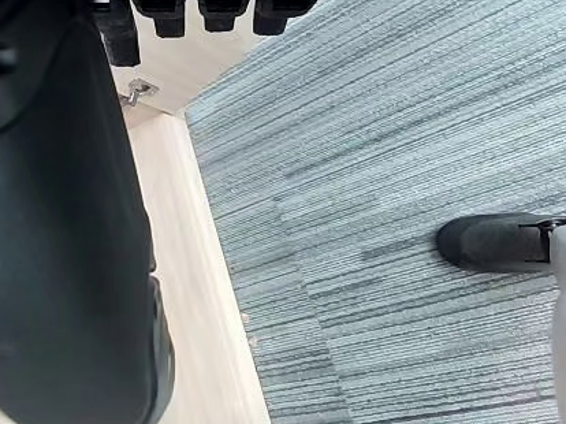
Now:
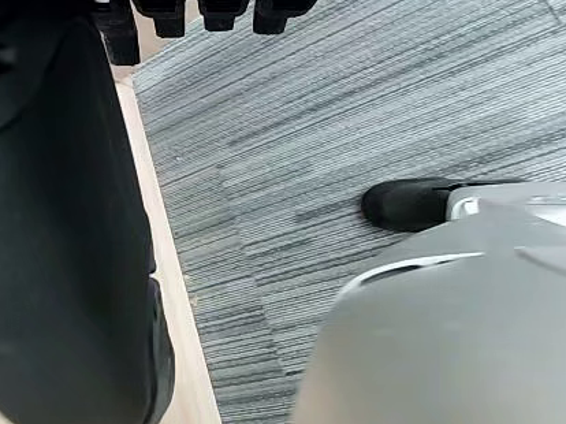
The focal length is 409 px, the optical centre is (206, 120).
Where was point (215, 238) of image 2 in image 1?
[273, 275]
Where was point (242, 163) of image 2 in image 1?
[301, 196]
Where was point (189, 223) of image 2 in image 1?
[245, 258]
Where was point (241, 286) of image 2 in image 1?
[303, 327]
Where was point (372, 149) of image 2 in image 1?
[445, 182]
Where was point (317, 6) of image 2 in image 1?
[377, 33]
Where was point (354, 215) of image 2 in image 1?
[428, 253]
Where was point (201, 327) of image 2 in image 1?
[261, 370]
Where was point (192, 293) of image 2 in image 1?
[250, 333]
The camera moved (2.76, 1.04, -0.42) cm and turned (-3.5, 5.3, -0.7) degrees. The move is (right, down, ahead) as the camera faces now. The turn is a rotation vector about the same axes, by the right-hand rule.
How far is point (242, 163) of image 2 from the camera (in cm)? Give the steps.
Match in image 1: (301, 196)
Lens distortion: small
With the camera's turn undone = (301, 196) rotated by (3.5, -5.3, 0.7) degrees = (260, 170)
Disparity in x = 260 - 242 = 18 px
Pixels from centre = 260 - 206 = 54 px
Depth = (focal length * move right - pixels from centre * move ahead) / disparity = (409 * 2.76 - 54 * (-0.42)) / 18 = (1128.84 - (-22.68)) / 18 = 1151.52 / 18 = 64.0 cm
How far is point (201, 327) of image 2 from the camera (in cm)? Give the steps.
Match in image 1: (261, 370)
Lens distortion: small
With the camera's turn undone = (261, 370) rotated by (3.5, -5.3, 0.7) degrees = (219, 336)
Disparity in x = 219 - 201 = 18 px
Pixels from centre = 219 - 206 = 13 px
Depth = (focal length * move right - pixels from centre * move ahead) / disparity = (409 * 2.76 - 13 * (-0.42)) / 18 = (1128.84 - (-5.46)) / 18 = 1134.3 / 18 = 63.0 cm
